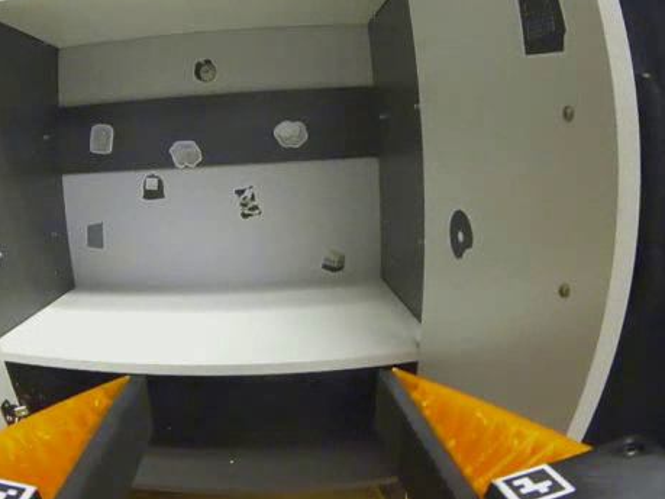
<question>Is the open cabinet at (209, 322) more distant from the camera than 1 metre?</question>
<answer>No.</answer>
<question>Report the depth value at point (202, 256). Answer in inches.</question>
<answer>26.9 inches.</answer>
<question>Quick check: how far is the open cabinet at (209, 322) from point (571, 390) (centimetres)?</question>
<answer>44.1 centimetres.</answer>
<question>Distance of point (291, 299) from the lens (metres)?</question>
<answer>0.639 metres.</answer>
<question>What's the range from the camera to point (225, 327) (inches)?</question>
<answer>21.3 inches.</answer>
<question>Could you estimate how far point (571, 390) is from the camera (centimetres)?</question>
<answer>20.8 centimetres.</answer>
